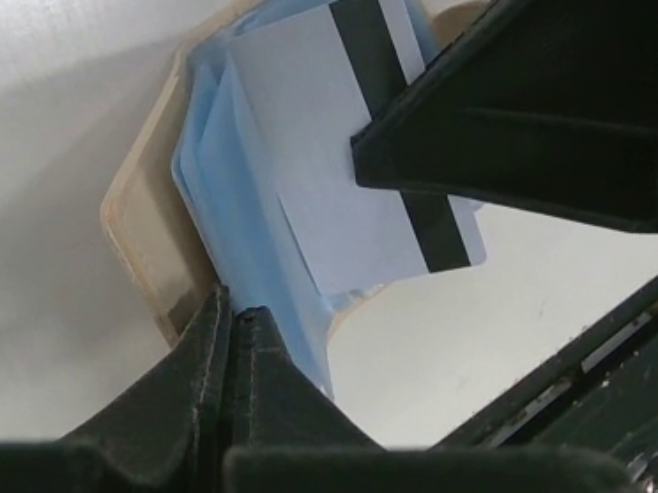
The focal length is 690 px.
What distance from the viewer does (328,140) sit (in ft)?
0.63

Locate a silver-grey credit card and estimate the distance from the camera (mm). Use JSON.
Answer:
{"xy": [299, 147], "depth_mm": 192}

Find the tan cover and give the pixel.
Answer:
[144,227]

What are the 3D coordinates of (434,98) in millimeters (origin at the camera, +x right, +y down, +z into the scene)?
(26, -37, 172)

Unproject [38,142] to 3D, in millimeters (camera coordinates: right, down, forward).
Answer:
(-73, -26, 169)

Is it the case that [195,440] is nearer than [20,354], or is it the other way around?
[195,440]

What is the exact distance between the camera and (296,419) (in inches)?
3.36

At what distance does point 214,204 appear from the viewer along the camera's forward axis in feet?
0.51

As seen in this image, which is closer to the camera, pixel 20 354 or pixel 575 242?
pixel 20 354

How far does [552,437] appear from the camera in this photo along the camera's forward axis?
12.81 inches

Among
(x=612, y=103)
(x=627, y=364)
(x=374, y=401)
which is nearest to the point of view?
(x=612, y=103)

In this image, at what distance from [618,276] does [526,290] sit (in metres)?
0.06

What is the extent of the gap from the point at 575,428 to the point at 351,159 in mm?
208

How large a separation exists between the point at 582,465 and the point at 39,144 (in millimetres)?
163

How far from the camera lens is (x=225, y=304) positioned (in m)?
0.14

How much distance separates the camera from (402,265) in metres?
0.21

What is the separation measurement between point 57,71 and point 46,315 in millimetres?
63

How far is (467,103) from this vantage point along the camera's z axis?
17.0 cm

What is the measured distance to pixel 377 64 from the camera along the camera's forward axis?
179 mm
